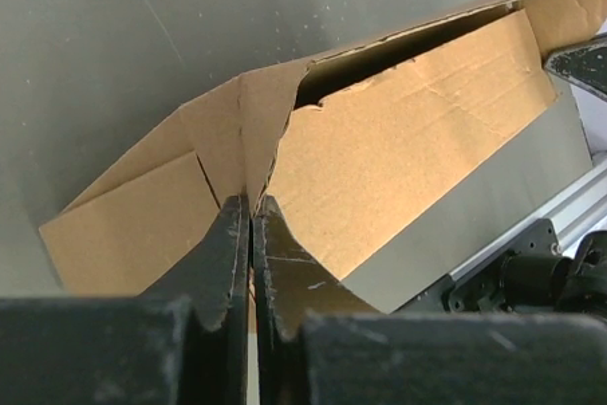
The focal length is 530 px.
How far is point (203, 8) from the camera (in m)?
0.407
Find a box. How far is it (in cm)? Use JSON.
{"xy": [359, 132], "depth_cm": 19.5}
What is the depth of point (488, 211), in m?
0.562
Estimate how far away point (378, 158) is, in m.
0.200
